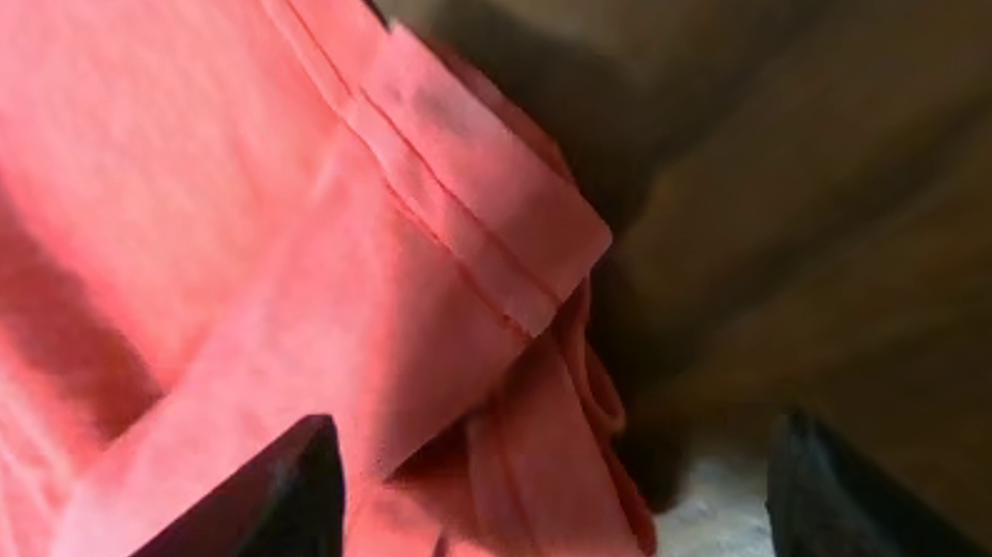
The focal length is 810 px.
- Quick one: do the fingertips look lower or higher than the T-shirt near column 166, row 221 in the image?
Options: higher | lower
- lower
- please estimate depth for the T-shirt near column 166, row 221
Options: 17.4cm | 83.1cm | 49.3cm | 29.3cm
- 17.4cm
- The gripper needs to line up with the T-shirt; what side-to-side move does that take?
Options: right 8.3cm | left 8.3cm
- left 8.3cm
